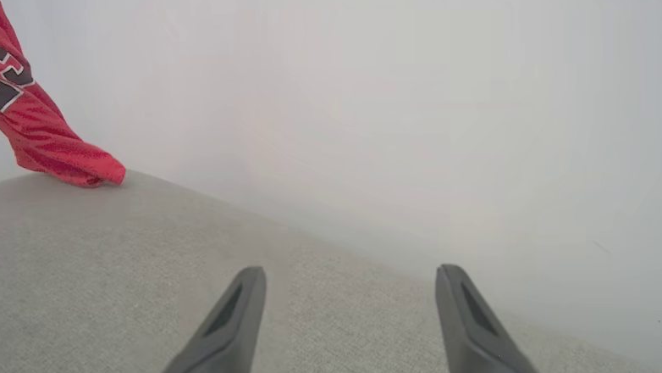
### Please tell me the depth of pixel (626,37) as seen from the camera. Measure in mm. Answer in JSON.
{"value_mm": 372}

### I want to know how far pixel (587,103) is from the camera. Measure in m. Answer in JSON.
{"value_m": 0.405}

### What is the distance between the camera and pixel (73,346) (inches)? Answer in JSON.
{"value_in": 11.4}

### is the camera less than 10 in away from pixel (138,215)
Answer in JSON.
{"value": false}

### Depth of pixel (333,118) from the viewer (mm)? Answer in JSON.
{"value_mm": 561}

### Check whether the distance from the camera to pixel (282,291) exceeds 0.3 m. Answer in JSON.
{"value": true}

